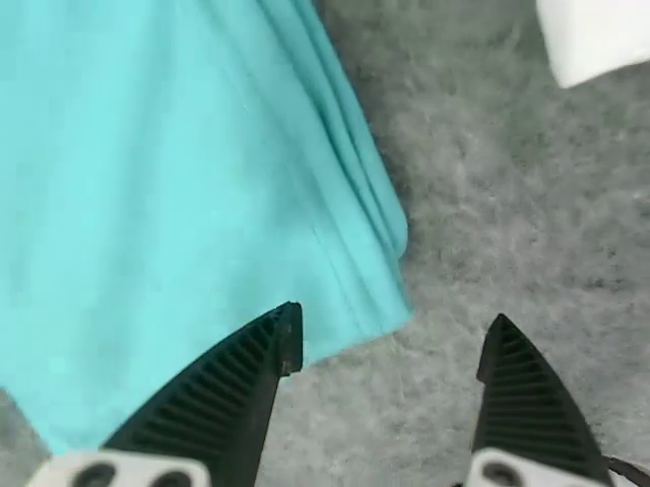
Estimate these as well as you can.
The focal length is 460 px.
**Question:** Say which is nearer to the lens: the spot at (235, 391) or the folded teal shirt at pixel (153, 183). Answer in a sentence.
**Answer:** The nearer one is the spot at (235, 391).

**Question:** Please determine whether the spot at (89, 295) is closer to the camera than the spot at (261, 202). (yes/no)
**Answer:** no

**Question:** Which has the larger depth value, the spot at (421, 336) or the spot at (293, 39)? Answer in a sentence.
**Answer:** The more distant is the spot at (421, 336).

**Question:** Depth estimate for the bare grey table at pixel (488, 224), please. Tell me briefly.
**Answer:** Close to 168 millimeters.

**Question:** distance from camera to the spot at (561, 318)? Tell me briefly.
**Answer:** Roughly 181 millimeters from the viewpoint.

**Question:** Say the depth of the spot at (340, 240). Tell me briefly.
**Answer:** Somewhere near 174 millimeters.

